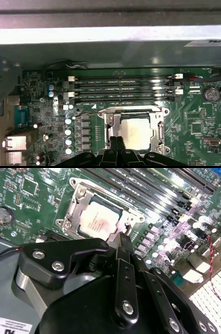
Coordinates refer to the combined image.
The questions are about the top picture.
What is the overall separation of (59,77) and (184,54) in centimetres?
15.7

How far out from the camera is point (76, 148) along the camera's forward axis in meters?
0.192

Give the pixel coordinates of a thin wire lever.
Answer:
[86,113]

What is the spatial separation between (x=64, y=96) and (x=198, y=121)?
19.7cm

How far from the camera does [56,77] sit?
0.193 metres

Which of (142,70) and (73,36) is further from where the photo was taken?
(142,70)

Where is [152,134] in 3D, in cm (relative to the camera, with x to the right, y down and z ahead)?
(5.8, 6.8, 18.9)

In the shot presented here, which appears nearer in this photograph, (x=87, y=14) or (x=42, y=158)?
(x=87, y=14)

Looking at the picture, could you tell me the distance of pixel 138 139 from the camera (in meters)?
0.187

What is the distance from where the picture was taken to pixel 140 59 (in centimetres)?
14.7

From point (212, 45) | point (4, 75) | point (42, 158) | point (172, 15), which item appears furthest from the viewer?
point (42, 158)

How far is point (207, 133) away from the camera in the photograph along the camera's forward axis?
0.198 m

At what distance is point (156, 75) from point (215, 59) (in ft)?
0.226

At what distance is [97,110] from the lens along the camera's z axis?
0.194m

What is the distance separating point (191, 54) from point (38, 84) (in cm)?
19.2

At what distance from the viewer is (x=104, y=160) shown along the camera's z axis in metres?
0.095

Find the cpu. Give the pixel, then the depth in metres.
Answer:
[135,132], 0.187 metres

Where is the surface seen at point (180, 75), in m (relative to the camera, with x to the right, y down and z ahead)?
(0.093, -0.012, 0.180)

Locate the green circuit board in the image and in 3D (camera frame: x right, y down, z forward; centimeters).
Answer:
(41, 114), at (-9.7, 4.2, 19.2)

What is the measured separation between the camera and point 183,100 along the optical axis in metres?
0.198
